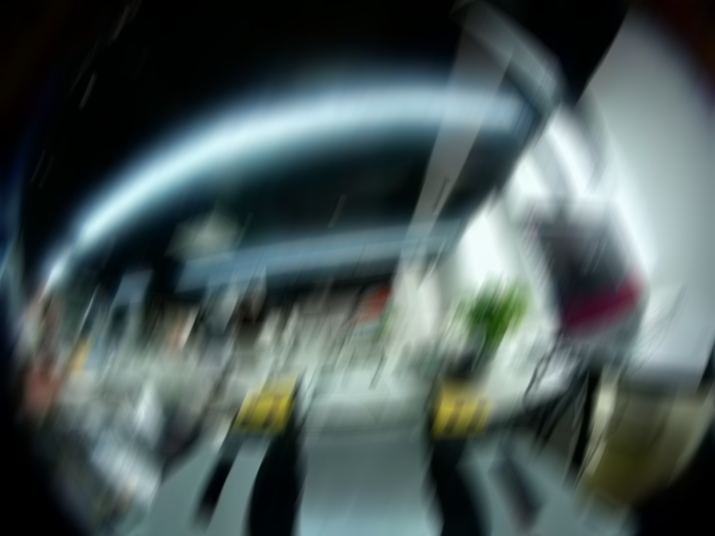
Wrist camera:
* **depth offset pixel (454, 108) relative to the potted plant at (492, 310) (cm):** 72
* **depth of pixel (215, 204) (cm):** 280
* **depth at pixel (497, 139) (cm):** 240
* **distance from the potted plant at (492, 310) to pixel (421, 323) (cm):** 486
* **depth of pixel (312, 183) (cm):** 300
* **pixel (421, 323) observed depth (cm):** 556
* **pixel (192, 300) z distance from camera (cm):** 485
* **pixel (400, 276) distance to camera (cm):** 599
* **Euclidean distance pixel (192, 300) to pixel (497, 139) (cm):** 716
